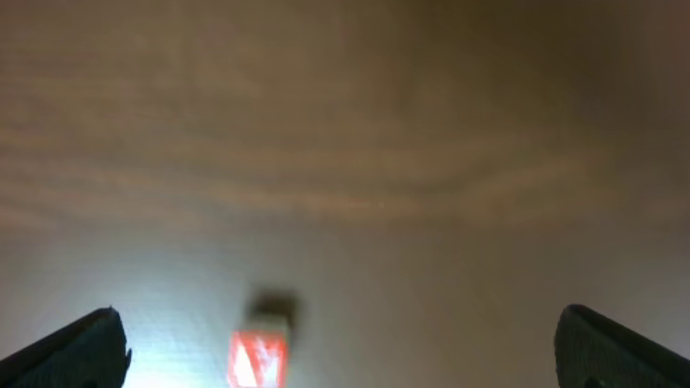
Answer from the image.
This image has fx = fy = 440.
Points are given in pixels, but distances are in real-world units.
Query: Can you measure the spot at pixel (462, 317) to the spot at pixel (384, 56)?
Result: 0.170m.
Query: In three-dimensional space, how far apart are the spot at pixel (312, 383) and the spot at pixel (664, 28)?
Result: 0.318m.
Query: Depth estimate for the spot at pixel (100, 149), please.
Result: 0.261m.
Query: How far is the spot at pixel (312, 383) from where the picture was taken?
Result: 0.278m.
